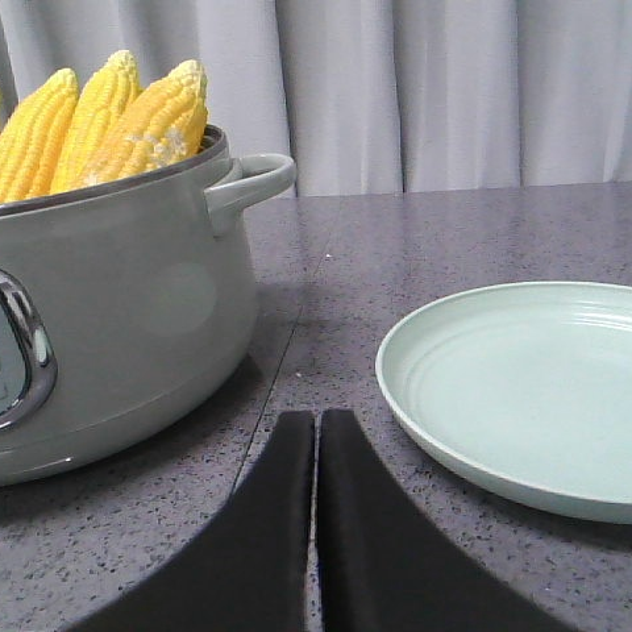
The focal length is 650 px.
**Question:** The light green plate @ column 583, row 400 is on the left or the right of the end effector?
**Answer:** right

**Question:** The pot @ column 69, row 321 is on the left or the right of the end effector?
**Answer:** left

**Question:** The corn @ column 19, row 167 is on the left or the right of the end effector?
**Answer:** left

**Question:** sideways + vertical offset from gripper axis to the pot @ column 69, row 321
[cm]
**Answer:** left by 9.8, then down by 3.3

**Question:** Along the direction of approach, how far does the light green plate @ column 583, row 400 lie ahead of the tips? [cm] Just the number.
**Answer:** 18.0

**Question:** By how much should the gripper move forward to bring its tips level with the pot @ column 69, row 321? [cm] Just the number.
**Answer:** 14.2

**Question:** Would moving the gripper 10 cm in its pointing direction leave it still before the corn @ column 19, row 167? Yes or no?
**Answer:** yes

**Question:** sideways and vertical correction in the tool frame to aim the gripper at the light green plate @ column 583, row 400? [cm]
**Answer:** right by 13.2, then down by 9.3

